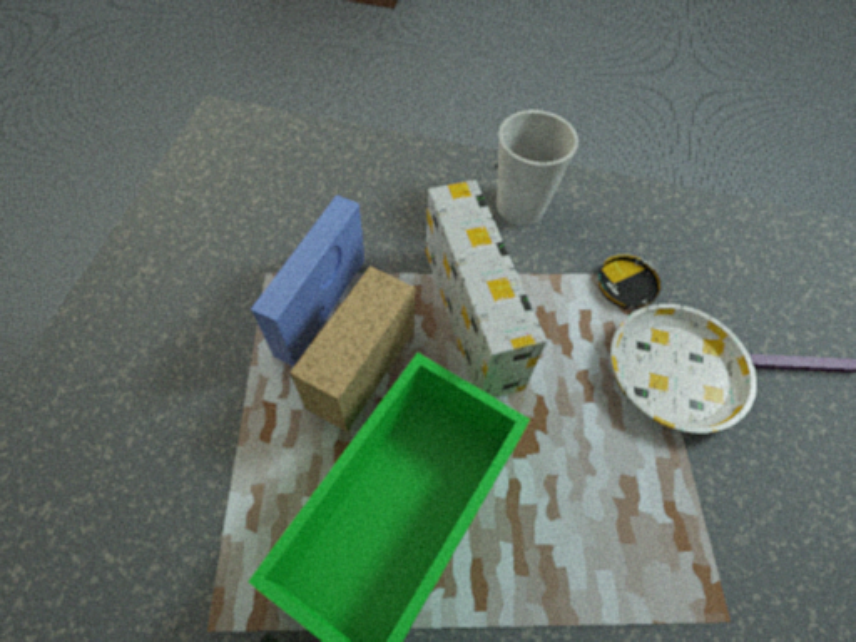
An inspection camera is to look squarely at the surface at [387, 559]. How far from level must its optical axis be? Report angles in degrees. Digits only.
90
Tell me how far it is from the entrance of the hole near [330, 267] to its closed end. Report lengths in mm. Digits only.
4
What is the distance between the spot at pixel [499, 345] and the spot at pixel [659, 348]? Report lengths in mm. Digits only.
210
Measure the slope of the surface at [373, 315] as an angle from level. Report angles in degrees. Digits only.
0
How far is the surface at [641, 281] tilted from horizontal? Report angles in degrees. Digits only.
1
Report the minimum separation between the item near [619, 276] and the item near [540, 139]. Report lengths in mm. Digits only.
91
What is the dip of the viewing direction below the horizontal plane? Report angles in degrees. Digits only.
59
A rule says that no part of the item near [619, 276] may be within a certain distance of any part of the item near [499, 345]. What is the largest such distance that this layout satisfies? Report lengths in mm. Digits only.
119
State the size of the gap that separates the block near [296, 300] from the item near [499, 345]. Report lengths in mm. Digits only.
68
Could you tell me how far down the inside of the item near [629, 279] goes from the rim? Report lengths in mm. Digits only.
9
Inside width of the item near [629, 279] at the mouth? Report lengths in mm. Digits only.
65
